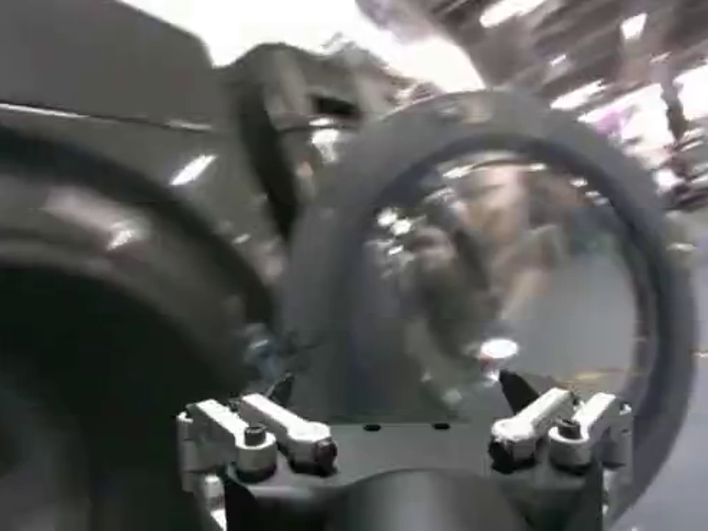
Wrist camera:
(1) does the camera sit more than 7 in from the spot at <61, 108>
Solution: Yep
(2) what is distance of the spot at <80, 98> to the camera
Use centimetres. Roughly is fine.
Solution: 42 cm
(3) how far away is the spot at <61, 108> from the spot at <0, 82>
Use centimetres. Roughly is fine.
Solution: 4 cm
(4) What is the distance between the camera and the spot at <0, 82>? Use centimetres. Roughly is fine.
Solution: 36 cm
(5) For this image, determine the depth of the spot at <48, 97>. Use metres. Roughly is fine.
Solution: 0.40 m
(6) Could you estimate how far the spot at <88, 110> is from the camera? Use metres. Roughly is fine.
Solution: 0.43 m
